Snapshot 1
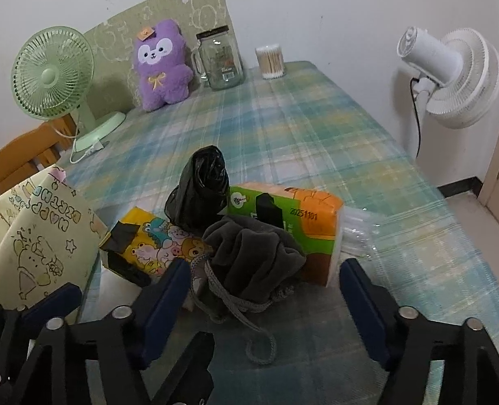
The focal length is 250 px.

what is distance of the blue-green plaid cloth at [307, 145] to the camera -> 27.0 centimetres
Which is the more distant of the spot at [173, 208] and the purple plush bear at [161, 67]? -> the purple plush bear at [161, 67]
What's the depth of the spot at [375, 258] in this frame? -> 15.4 centimetres
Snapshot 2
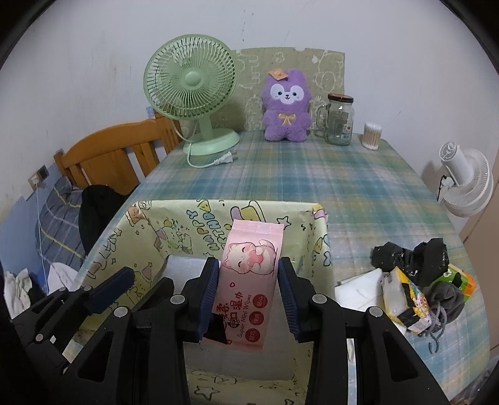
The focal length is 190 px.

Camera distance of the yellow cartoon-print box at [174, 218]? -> 18.8 centimetres
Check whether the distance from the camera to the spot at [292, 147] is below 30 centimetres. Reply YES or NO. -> NO
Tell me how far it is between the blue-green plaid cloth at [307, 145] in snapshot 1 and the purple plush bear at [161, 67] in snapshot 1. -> 41.5 centimetres
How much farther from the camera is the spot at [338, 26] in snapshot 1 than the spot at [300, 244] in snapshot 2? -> 32.3 centimetres
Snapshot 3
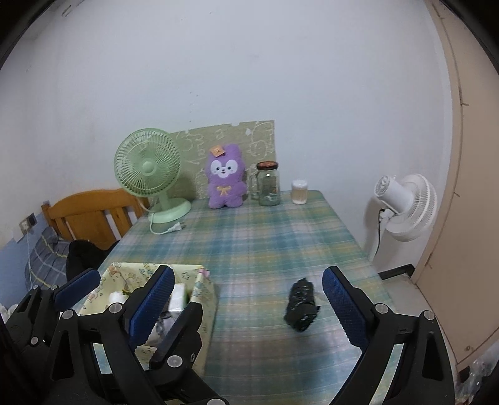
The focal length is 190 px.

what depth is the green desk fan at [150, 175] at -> 50.1 centimetres
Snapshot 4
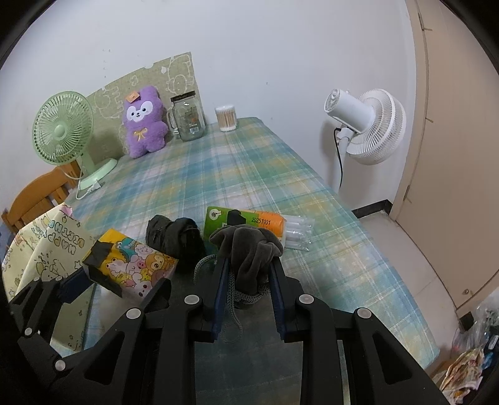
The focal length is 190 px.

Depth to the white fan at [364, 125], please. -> 48.0 centimetres
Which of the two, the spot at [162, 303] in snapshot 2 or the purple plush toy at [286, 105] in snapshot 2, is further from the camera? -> the purple plush toy at [286, 105] in snapshot 2
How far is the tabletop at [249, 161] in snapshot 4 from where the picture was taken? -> 33.8 centimetres
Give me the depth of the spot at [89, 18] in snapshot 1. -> 43.4 centimetres
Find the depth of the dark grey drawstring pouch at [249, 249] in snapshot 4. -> 11.5 centimetres
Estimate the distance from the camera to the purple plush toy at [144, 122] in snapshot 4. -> 45.2 centimetres
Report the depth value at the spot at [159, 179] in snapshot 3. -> 52.9 centimetres
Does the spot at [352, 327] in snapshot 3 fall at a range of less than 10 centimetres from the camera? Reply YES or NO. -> YES
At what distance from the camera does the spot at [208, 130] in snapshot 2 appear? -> 50.6 centimetres
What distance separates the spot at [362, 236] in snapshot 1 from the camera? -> 17.0 centimetres
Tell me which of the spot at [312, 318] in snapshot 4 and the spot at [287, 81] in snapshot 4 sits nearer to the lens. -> the spot at [312, 318] in snapshot 4
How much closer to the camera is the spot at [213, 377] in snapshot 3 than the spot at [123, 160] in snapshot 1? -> 17.8 centimetres
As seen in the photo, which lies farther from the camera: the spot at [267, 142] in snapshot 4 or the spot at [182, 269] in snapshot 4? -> the spot at [267, 142] in snapshot 4
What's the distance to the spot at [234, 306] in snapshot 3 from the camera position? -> 31.9 centimetres
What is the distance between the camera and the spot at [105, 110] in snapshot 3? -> 55.9 centimetres
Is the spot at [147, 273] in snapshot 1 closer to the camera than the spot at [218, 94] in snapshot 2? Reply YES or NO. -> YES
